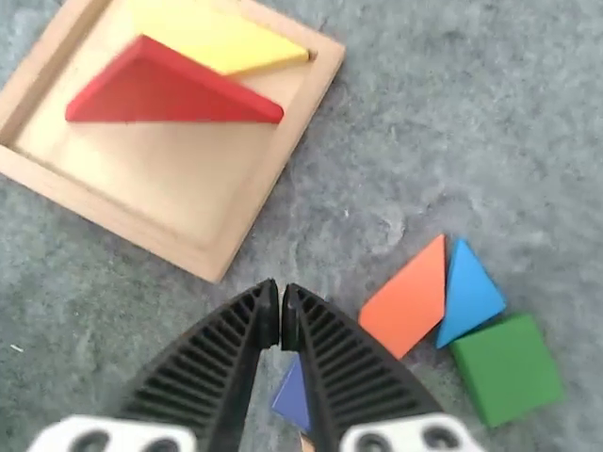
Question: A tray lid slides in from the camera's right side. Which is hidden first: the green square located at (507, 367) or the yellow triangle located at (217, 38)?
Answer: The green square

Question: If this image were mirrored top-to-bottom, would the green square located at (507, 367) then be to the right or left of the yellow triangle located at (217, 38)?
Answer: Right

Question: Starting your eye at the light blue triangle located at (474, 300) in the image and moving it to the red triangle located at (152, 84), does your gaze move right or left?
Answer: Left

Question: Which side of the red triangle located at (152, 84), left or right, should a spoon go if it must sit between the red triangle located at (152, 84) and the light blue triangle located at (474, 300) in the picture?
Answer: Right

